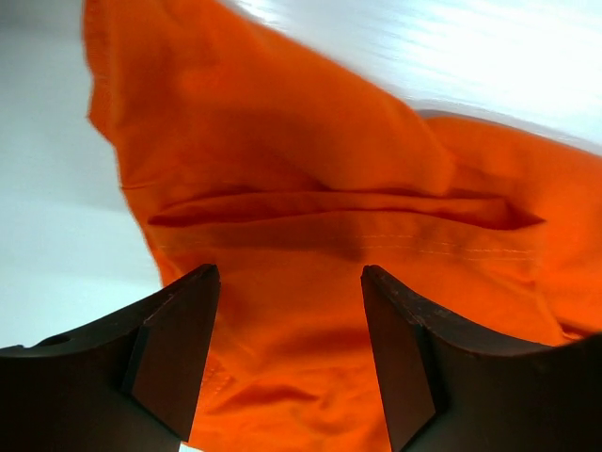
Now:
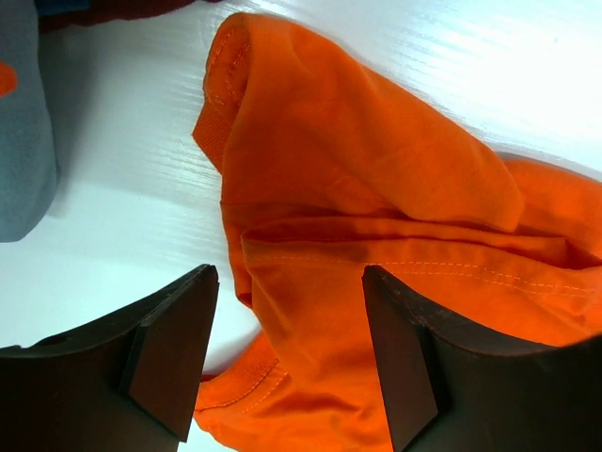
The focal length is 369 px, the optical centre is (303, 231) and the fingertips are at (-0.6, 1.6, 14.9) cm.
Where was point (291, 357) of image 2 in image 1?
[226, 348]
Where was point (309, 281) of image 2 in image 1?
[236, 267]
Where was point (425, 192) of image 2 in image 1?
[341, 159]
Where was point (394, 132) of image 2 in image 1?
[296, 93]
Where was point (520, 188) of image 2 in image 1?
[446, 147]
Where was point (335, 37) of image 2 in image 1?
out of view
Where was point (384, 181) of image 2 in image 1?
[294, 150]
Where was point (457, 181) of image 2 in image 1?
[375, 143]
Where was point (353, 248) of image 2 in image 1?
[272, 226]
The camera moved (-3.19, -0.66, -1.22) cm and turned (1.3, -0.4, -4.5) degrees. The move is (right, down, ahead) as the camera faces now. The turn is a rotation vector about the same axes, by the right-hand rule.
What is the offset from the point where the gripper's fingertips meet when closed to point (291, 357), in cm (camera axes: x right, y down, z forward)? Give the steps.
In image 1: (226, 348)
Lens distortion: small
Corrected for the turn = (226, 348) rotated by (-1.3, 0.4, 4.5) degrees = (219, 351)
Shift in x = 219 − 291 = -72 px
Pixels from centre = 219 − 303 = -84 px
Depth = (focal length × move right − pixels from centre × move ahead) / shift = (369 × (-3.19) − (-84) × (-1.22)) / (-72) = (-1177.11 − 102.48) / (-72) = -1279.59 / (-72) = 17.8 cm
Right of the camera = (x − centre x) × depth / focal length = (291 − 303) × 17.8 / 369 = -0.6 cm
Down from the camera = (y − centre y) × depth / focal length = (357 − 231) × 17.8 / 369 = 6.1 cm
Offset = (right, down, depth) − fingertips = (-0.6, 6.1, 17.8) − (-0.6, 1.6, 14.9) = (0.0, 4.5, 2.9) cm
Would the fingertips close on that exact spot? no
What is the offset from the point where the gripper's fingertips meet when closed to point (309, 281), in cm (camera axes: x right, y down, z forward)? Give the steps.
In image 1: (236, 267)
Lens distortion: small
Corrected for the turn = (236, 267) rotated by (-1.3, 0.4, 4.5) degrees = (236, 270)
Shift in x = 236 − 309 = -73 px
Pixels from centre = 236 − 303 = -67 px
Depth = (focal length × move right − pixels from centre × move ahead) / shift = (369 × (-3.19) − (-67) × (-1.22)) / (-73) = (-1177.11 − 81.74) / (-73) = -1258.85 / (-73) = 17.2 cm
Right of the camera = (x − centre x) × depth / focal length = (309 − 303) × 17.2 / 369 = 0.3 cm
Down from the camera = (y − centre y) × depth / focal length = (281 − 231) × 17.2 / 369 = 2.3 cm
Offset = (right, down, depth) − fingertips = (0.3, 2.3, 17.2) − (-0.6, 1.6, 14.9) = (0.9, 0.7, 2.3) cm
Would the fingertips close on that exact spot? no
